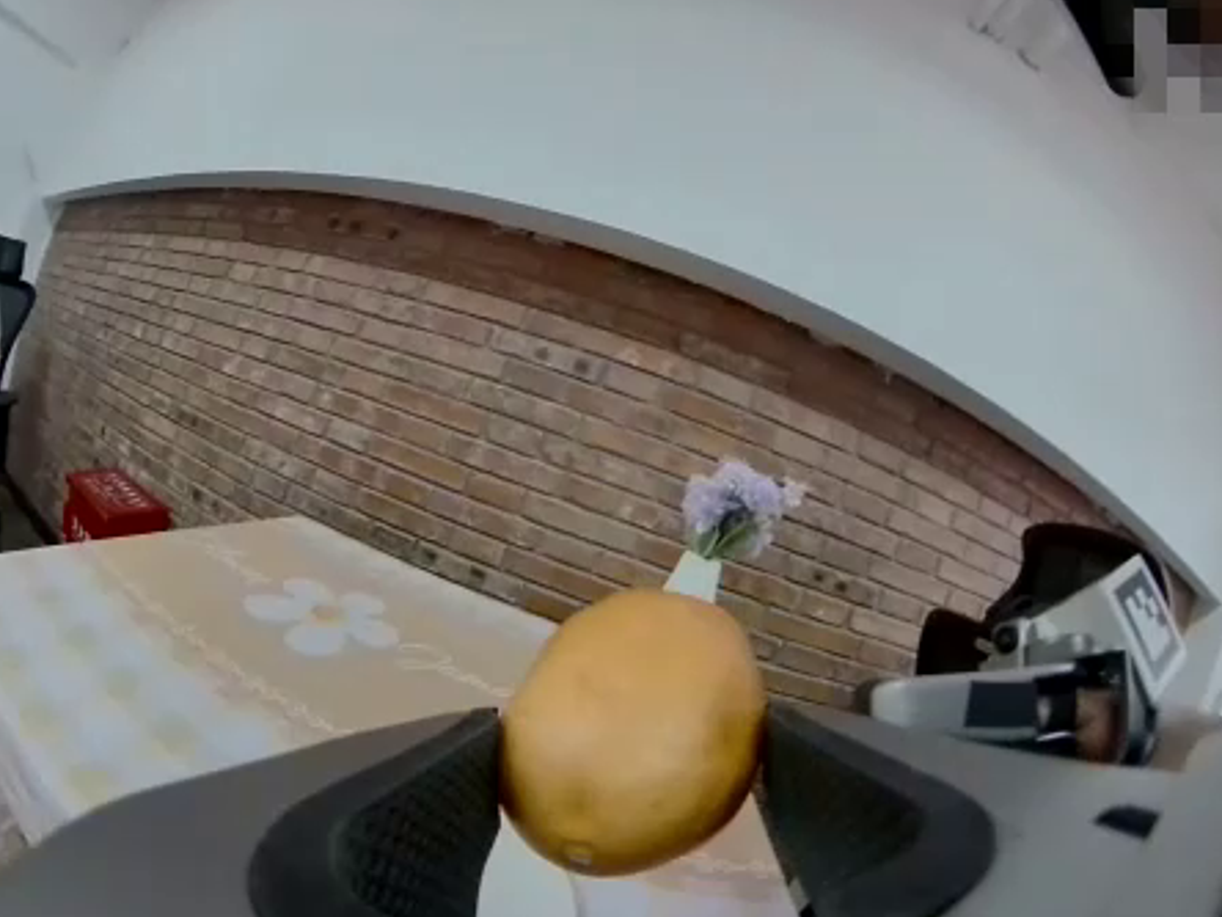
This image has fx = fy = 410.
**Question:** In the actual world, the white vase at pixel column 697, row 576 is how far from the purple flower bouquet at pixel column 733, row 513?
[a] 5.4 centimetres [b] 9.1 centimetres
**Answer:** [b] 9.1 centimetres

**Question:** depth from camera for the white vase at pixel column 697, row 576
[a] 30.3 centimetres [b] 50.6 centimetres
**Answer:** [b] 50.6 centimetres

